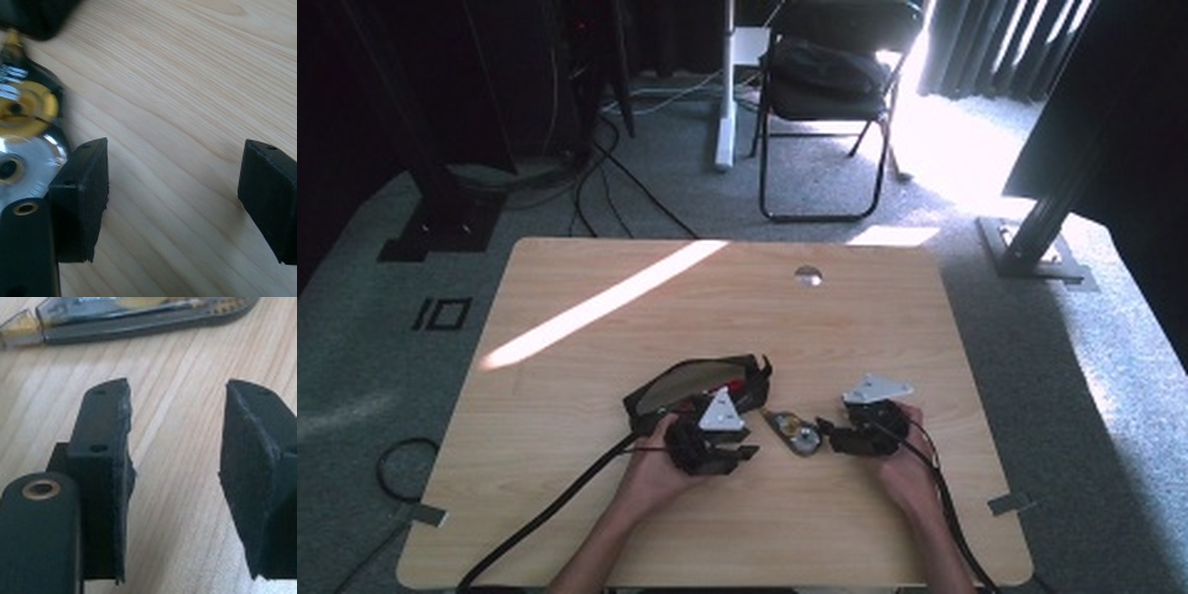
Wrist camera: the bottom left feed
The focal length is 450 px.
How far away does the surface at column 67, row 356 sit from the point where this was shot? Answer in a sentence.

The camera is 15.7 cm from the surface at column 67, row 356.

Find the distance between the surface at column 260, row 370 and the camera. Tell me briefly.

Roughly 15.9 cm.

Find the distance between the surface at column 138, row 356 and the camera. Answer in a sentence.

It's roughly 15.8 cm from the lens.

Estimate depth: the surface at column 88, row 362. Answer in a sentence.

That's 15.6 cm.

